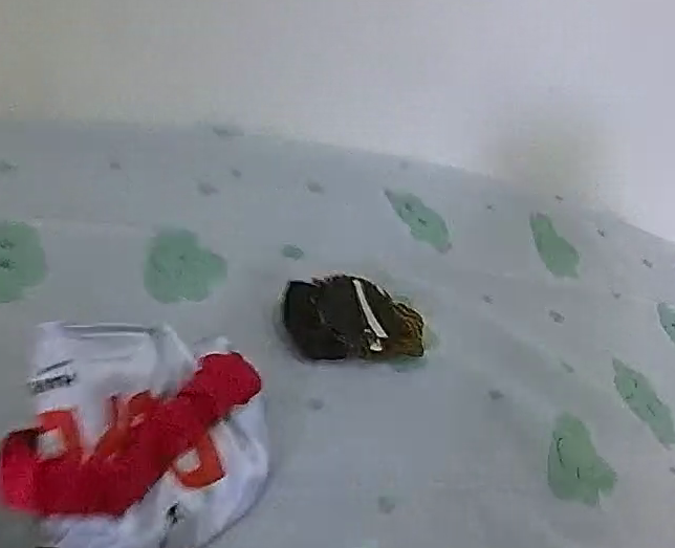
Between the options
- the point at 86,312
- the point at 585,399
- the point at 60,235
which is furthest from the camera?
the point at 585,399

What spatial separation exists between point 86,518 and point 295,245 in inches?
9.43

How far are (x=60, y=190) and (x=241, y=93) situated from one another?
155 millimetres

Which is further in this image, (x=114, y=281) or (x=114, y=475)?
(x=114, y=281)

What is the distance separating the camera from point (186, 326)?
30.5 cm

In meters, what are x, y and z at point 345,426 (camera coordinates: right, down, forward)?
(0.004, 0.069, 0.286)

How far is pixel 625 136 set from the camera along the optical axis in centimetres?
53.8

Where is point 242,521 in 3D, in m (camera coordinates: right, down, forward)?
(-0.035, 0.094, 0.232)

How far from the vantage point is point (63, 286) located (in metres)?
0.30

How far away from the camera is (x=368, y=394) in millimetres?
307

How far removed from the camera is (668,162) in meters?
0.56

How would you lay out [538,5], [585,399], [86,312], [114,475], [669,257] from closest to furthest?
[114,475]
[86,312]
[585,399]
[538,5]
[669,257]

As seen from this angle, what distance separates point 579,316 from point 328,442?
240 mm

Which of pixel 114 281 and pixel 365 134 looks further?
pixel 365 134

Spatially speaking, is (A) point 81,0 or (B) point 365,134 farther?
(B) point 365,134

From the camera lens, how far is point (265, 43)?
17.05 inches

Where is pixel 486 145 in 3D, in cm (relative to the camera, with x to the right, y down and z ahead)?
(12.6, -10.9, 52.2)

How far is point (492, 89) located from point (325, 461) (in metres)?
0.34

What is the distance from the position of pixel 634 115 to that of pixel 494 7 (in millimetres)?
175

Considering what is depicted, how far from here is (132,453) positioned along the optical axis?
0.18 meters

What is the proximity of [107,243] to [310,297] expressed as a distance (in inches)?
4.55

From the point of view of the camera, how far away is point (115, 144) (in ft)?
1.36

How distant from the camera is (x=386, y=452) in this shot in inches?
11.12
